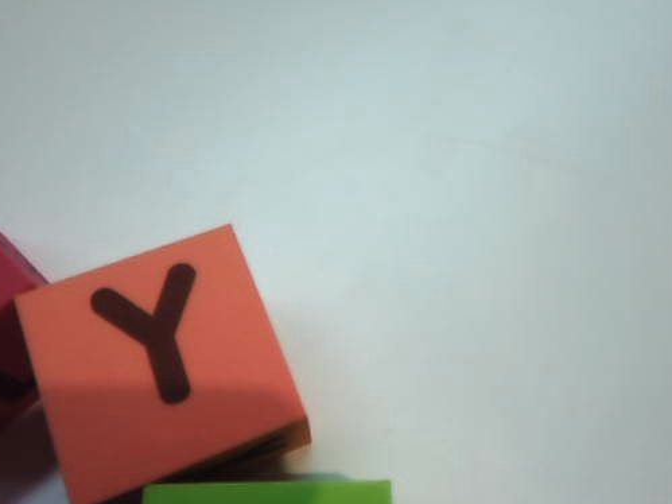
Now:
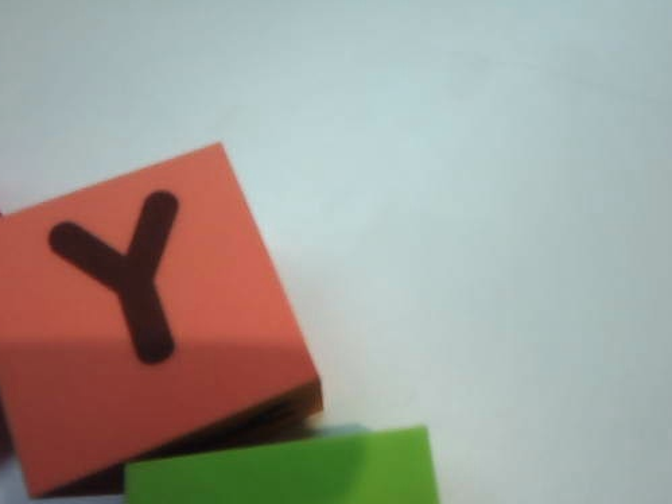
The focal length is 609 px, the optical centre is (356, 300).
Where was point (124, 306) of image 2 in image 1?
[150, 357]
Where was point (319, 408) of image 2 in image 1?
[308, 442]
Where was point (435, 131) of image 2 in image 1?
[412, 204]
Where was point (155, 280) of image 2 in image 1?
[176, 336]
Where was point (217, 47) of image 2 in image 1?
[227, 130]
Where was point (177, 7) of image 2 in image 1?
[193, 95]
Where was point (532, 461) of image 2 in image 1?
[491, 492]
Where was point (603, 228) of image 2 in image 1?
[555, 290]
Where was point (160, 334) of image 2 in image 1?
[179, 380]
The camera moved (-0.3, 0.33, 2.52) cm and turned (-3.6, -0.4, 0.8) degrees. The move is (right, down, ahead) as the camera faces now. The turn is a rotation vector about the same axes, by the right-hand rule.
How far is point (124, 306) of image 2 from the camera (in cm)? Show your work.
Match in image 1: (150, 357)
Lens distortion: small
With the camera's turn undone = (150, 357) rotated by (3.6, 0.4, -0.8) degrees = (156, 321)
Parallax in x = 156 − 124 = 32 px
Pixels from centre = 156 − 356 = -200 px
Depth = (focal length × move right − pixels from centre × move ahead) / parallax = (609 × (-0.3) − (-200) × 2.52) / 32 = (-182.7 − (-504)) / 32 = 321.3 / 32 = 10.0 cm
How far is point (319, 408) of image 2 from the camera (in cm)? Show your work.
Match in image 1: (308, 442)
Lens distortion: small
With the camera's turn undone = (308, 442) rotated by (3.6, 0.4, -0.8) degrees = (315, 403)
Parallax in y = 403 − 408 = -5 px, too small to triangulate
Estimated depth ≈ 13.9 cm
